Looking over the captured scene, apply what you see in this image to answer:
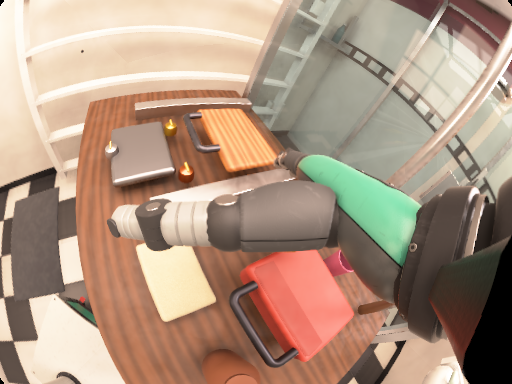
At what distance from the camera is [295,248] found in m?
0.091

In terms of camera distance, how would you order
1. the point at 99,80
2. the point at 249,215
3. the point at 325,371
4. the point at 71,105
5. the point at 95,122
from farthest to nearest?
1. the point at 71,105
2. the point at 99,80
3. the point at 95,122
4. the point at 325,371
5. the point at 249,215

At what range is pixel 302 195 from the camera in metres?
0.089

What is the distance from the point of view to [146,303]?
0.238 metres

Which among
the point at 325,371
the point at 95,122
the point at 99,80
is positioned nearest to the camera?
the point at 325,371

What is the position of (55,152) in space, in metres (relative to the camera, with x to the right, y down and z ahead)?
(-1.267, -0.250, 0.704)

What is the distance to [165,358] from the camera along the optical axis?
19.4 centimetres

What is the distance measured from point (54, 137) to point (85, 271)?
1077 millimetres

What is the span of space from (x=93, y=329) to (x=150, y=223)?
873 millimetres

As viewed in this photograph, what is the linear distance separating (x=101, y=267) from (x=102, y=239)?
0.174 feet

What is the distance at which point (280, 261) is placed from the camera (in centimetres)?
27.5

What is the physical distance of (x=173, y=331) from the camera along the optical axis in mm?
228

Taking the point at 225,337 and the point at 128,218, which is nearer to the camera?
the point at 128,218

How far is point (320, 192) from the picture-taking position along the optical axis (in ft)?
0.298

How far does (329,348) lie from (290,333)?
18.0 centimetres

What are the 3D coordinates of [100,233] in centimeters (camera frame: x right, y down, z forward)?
(-28.9, 7.7, 26.6)

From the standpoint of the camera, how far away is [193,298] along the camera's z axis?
26.3cm

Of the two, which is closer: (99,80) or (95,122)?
(95,122)

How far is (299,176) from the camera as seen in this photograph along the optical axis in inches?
5.52

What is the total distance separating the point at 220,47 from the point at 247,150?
1039 millimetres

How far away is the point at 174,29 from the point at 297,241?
1049mm

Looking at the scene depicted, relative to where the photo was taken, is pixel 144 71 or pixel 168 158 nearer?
pixel 168 158

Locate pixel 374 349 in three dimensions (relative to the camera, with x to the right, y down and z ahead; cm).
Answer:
(101.5, 135.0, 100.6)
